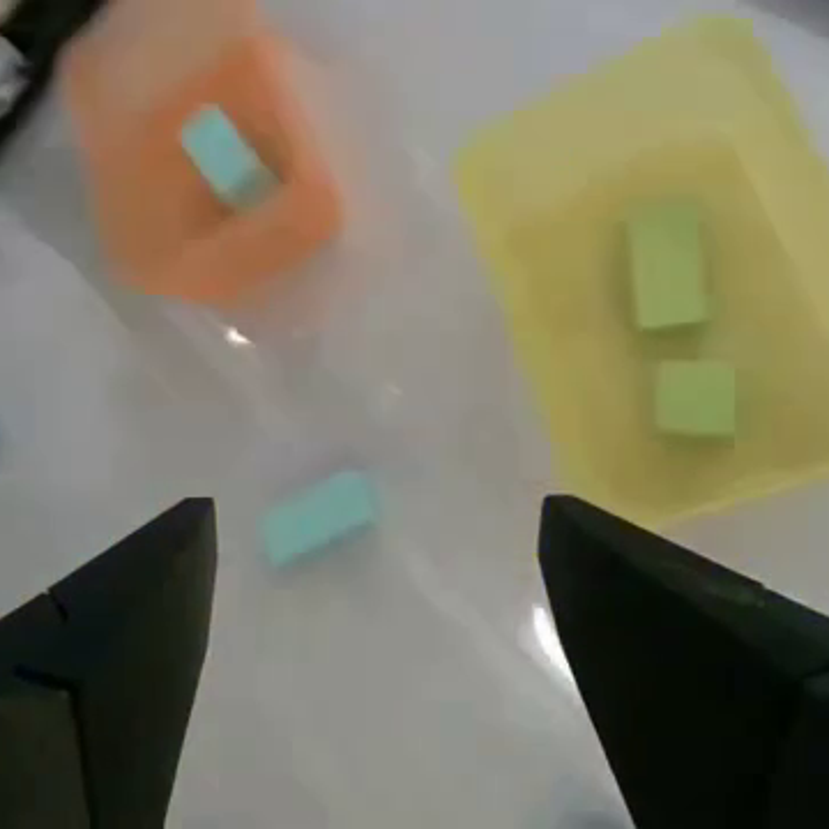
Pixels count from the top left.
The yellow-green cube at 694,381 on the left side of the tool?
Nope.

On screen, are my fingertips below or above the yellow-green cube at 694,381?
Below.

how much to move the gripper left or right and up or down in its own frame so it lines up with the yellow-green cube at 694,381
140 mm right / 39 mm down.

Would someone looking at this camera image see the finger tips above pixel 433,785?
Yep.

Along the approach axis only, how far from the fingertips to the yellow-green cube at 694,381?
197 mm.

